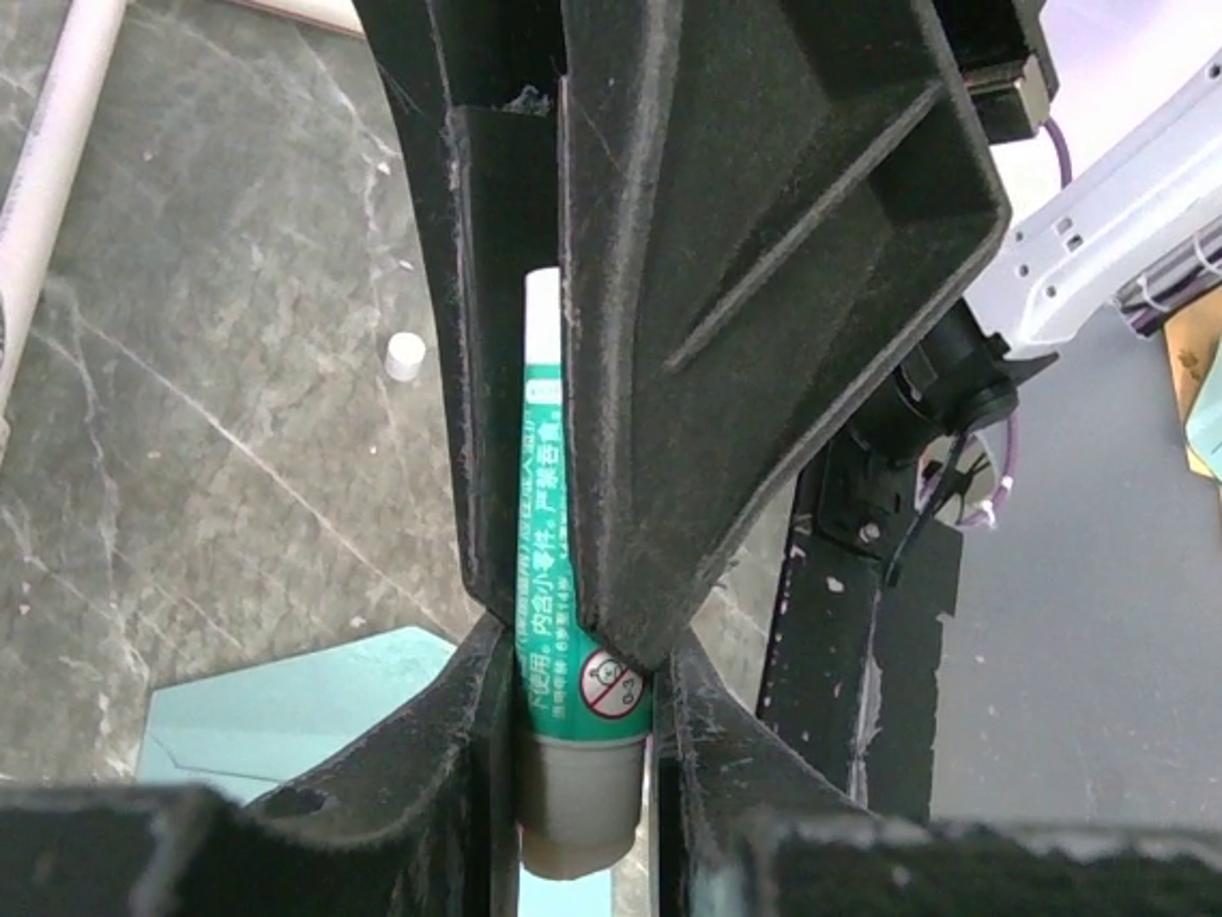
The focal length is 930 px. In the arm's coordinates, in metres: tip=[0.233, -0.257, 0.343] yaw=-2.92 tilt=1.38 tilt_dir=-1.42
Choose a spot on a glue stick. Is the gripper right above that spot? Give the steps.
Glue stick: at (570, 623)
Where the gripper would land: (597, 630)
Gap right in the picture ≈ -0.013 m
Gap up in the picture ≈ -0.011 m
Picture right, in the arm's axes = (cos(yaw), sin(yaw)) = (cos(-2.92), sin(-2.92)) = (-0.976, -0.220)
Picture up, in the arm's axes = (-sin(yaw), cos(yaw)) = (0.220, -0.976)
Move = gap right · picture right + gap up · picture up = -0.013 · (-0.976, -0.220) + (-0.011) · (0.220, -0.976) = (0.010, 0.014) m
New position = tip + move = (0.233, -0.257) + (0.010, 0.014) = (0.243, -0.243) m
Length of the move = √(0.010² + 0.014²) = 0.017 m
Lined up (within 0.02 m)? 0.017 < 0.02, so yes
